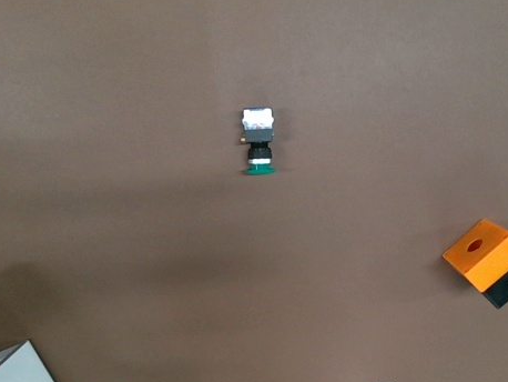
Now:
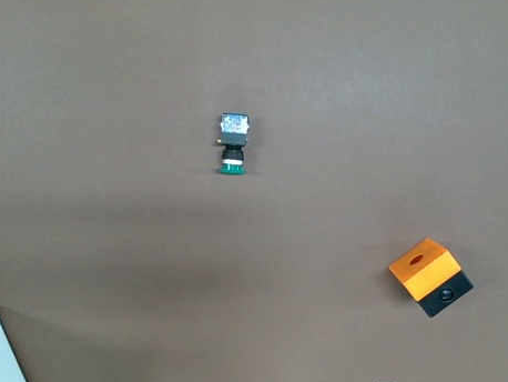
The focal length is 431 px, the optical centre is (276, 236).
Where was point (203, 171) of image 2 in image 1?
[228, 174]
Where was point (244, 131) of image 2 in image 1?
[269, 125]
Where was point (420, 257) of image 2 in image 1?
[479, 242]
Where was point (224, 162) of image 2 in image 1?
[251, 162]
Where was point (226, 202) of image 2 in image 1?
[258, 205]
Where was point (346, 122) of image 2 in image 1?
[381, 101]
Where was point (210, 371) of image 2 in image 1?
out of view
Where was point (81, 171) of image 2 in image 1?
[99, 189]
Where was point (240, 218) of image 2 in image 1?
[274, 220]
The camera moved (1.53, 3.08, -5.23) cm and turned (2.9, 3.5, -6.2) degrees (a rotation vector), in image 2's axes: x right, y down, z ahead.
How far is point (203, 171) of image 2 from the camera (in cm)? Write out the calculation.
Match in image 1: (228, 174)
Lens distortion: small
Without the rotation = (228, 174) rotated by (-2.9, -3.5, 6.2) degrees = (207, 189)
Shift in y = 189 - 171 = 18 px
Pixels from centre = 189 - 236 = -47 px
Depth = (focal length × move down - pixels from centre × move ahead) / shift = (431 × 3.08 - (-47) × (-5.23)) / 18 = (1327.48 - 245.81) / 18 = 1081.67 / 18 = 60.1 cm
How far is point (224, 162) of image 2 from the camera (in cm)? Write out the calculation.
Match in image 1: (251, 162)
Lens distortion: small
Without the rotation = (251, 162) rotated by (-2.9, -3.5, 6.2) degrees = (232, 180)
Shift in y = 180 - 162 = 18 px
Pixels from centre = 180 - 236 = -56 px
Depth = (focal length × move down - pixels from centre × move ahead) / shift = (431 × 3.08 - (-56) × (-5.23)) / 18 = (1327.48 - 292.88) / 18 = 1034.6 / 18 = 57.5 cm
